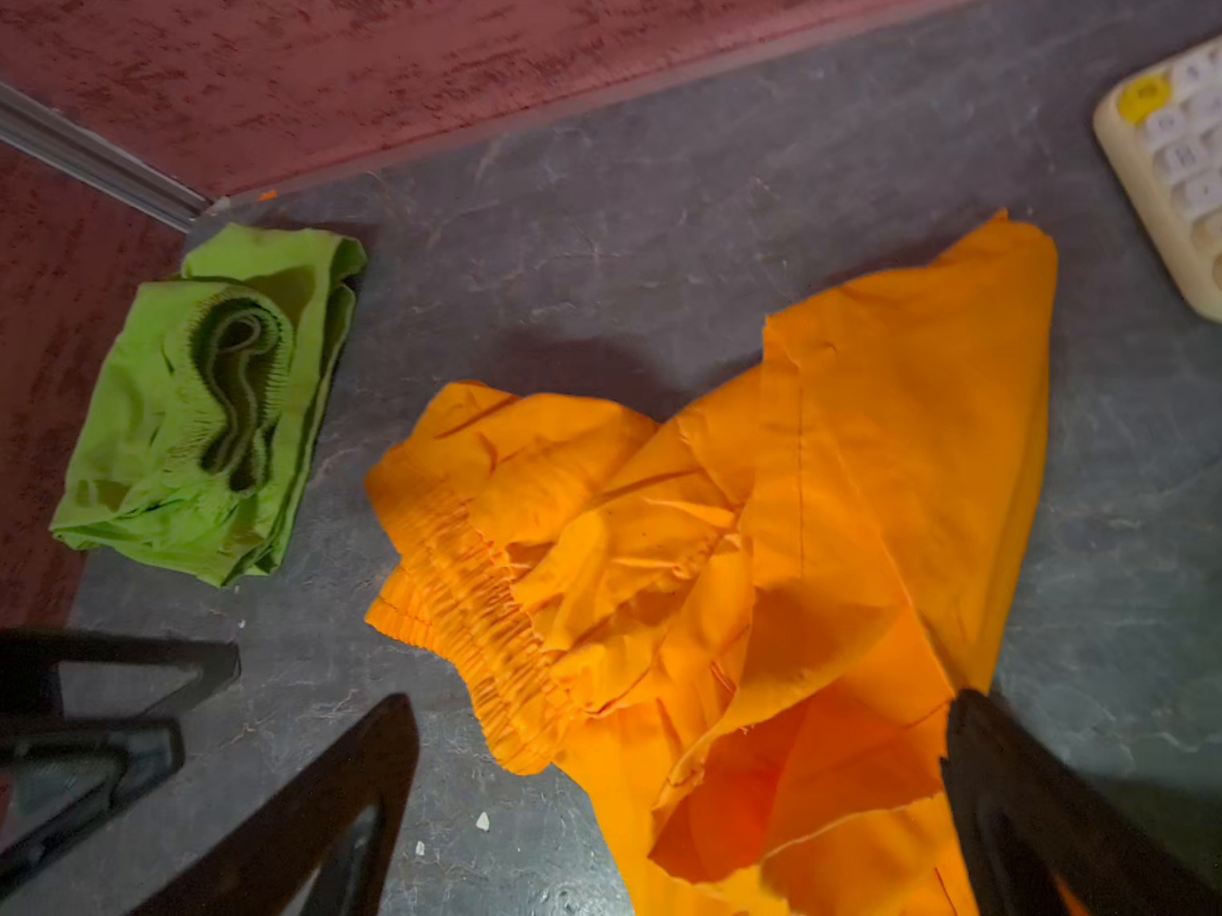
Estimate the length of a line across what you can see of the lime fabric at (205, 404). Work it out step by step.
True span ≈ 29.0 cm
Endpoints: (160, 565), (255, 229)
Span in the image = √((255 − 160)² + (565 − 229)²) = 349 px
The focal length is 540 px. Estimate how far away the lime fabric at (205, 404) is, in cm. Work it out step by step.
Distance from the camera = focal length × true span ÷ span in the image = 540 × 29.0 ÷ 349 = 44.9 cm
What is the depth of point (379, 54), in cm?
44.3
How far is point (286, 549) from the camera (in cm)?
43.6
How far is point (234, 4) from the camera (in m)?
0.41
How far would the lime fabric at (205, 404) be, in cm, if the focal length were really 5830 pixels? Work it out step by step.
Distance from the camera = focal length × true span ÷ span in the image = 5830 × 29.0 ÷ 349 = 484.4 cm
